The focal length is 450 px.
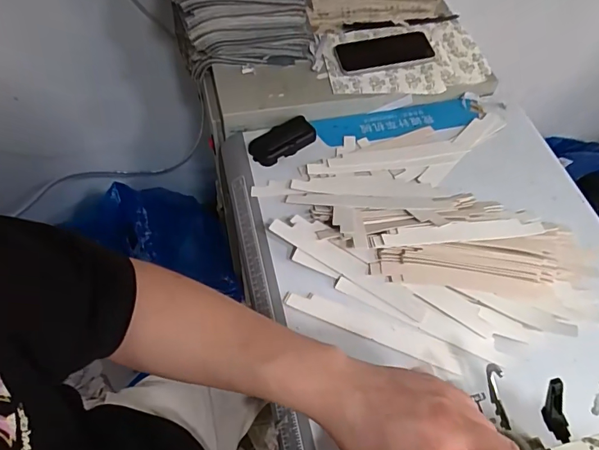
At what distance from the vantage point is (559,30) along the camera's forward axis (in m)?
1.282

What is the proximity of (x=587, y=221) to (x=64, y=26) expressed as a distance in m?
1.076

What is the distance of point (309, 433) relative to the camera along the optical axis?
19.14 inches

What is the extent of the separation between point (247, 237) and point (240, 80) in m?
0.278

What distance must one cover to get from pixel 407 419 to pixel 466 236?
34.0 cm

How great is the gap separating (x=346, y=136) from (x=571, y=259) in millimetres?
371

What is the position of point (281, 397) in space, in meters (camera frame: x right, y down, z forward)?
(-0.014, 0.133, 0.335)

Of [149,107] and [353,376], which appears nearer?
[353,376]

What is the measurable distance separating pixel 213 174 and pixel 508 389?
984 millimetres

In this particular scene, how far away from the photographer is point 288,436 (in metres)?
0.488

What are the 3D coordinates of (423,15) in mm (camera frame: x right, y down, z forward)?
(230, -384, 853)

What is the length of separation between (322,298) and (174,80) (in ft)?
2.386

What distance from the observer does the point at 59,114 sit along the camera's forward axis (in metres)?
1.148

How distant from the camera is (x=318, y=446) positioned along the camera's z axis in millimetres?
479

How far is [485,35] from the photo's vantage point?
4.267ft

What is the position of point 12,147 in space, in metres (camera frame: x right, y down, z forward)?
(-0.739, -0.197, 1.173)

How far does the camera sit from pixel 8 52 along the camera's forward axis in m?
1.063

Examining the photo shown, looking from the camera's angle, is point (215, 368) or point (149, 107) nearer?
point (215, 368)

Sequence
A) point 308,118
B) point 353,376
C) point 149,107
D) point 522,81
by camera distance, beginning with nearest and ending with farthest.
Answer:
point 353,376 → point 308,118 → point 149,107 → point 522,81

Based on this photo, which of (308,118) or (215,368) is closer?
(215,368)

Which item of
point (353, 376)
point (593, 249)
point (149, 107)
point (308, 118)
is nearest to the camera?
point (353, 376)

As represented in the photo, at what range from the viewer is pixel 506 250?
0.584 m

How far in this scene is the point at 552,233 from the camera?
61.5 centimetres
